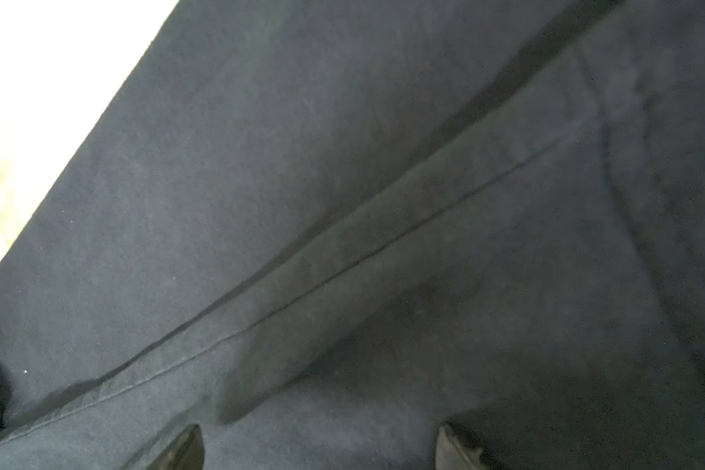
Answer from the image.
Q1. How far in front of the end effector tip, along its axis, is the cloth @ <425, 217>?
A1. The cloth @ <425, 217> is 0.025 metres ahead.

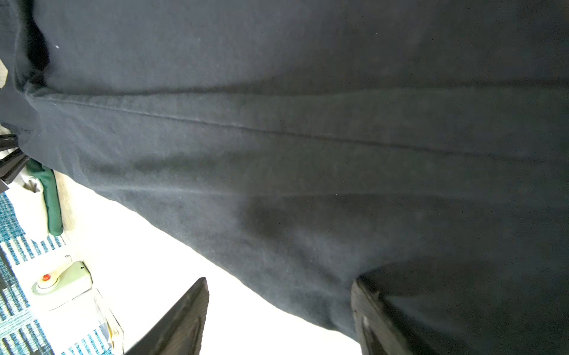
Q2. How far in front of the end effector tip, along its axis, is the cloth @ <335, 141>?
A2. The cloth @ <335, 141> is 0.013 metres ahead.

